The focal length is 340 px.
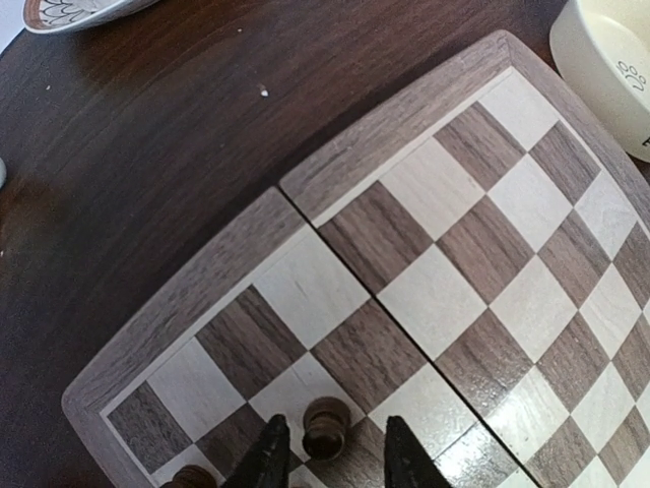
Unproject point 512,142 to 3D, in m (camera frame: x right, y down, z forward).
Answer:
(0.074, -0.046, 0.124)

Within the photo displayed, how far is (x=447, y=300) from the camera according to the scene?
11.5cm

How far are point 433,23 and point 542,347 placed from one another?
0.588ft

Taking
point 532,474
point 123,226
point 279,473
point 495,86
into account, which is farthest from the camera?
point 123,226

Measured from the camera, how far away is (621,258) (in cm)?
11.5

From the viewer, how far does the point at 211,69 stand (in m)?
0.163

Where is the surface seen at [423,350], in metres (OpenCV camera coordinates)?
(0.031, 0.033, 0.113)

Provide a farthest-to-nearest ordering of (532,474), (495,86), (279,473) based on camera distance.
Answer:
(495,86) > (532,474) > (279,473)

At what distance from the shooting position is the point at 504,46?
0.133 metres

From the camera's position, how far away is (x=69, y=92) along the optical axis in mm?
168

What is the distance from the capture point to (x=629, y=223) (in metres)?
0.118

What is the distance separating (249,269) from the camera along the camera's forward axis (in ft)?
0.390

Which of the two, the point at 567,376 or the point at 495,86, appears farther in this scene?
the point at 495,86

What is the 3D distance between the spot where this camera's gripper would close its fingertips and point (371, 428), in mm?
21

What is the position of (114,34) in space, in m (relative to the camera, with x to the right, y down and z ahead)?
(-0.157, -0.157, 0.175)

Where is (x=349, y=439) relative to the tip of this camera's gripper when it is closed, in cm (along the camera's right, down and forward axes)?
(0.4, 1.2, 1.5)

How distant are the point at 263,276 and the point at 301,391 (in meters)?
0.043

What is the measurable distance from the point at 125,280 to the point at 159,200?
43mm

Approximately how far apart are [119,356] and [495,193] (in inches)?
6.40

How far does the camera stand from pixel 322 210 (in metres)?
0.121

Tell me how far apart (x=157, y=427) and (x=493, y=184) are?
162mm

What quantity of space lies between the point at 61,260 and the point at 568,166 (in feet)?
0.849

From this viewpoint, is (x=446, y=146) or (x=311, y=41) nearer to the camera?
(x=446, y=146)

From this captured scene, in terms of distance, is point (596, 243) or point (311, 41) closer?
point (596, 243)

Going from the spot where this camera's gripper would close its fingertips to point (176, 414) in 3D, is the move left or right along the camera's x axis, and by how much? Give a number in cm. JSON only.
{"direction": "left", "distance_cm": 6.2}

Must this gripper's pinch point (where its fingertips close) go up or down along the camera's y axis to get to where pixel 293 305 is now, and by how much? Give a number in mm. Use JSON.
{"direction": "up", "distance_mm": 35}

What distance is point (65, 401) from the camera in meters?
0.113
